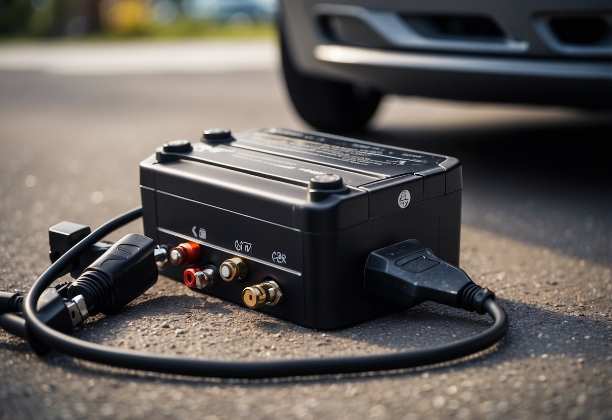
[INFO] approx. length of the black plastic casing located at (x=299, y=213): 196 millimeters
[INFO] true length of the battery terminal located at (x=262, y=294): 24 millimeters
[INFO] viewer distance to the black plastic casing located at (x=299, y=213): 621 millimeters
[INFO] the battery label located at (x=338, y=152) end-to-end length: 139 millimeters
[INFO] shallower of the battery label located at (x=338, y=152) and the electrical cord located at (x=279, y=368): The electrical cord
[INFO] gripper opening for the battery terminal located at (x=262, y=294): 13 millimeters
